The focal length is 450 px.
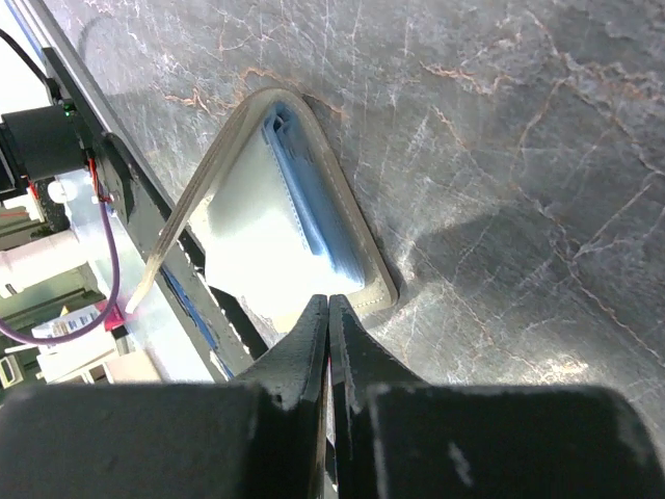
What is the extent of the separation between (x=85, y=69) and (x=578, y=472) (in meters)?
0.473

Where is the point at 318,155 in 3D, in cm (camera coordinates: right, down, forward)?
(-0.5, -3.3, 15.6)

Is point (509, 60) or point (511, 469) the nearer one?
point (511, 469)

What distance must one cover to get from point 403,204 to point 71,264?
961mm

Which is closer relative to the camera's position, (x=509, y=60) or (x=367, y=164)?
(x=509, y=60)

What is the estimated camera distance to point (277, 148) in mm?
154

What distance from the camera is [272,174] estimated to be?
0.161 metres

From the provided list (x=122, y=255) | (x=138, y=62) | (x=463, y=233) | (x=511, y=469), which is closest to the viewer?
(x=511, y=469)

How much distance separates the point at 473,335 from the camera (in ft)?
0.441

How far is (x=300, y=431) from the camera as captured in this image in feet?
0.155

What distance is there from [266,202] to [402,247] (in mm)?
56

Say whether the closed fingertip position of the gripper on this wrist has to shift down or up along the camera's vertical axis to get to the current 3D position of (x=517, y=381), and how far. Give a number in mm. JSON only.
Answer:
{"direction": "down", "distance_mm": 20}

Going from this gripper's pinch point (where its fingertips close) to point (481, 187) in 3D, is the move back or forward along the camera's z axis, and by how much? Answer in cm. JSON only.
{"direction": "back", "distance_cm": 3.7}

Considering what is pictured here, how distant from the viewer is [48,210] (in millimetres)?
891

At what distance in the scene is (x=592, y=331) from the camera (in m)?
0.103

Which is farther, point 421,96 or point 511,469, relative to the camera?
point 421,96

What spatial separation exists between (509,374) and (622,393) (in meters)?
0.030

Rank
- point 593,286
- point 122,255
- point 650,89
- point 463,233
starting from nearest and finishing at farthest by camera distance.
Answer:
point 650,89
point 593,286
point 463,233
point 122,255

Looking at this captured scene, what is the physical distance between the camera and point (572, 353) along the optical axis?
0.360 feet

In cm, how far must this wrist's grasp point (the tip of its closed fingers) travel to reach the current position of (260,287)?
5.4

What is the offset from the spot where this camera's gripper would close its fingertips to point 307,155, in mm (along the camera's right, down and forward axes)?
(-8, -50, 7)

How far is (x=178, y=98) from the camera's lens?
245 millimetres

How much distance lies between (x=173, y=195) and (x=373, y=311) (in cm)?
20.8

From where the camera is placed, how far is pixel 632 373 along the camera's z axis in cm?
9.9

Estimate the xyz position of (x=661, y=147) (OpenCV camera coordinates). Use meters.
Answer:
(0.059, -0.018, 0.080)

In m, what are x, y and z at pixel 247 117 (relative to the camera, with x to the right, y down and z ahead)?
(-0.031, -0.048, 0.163)
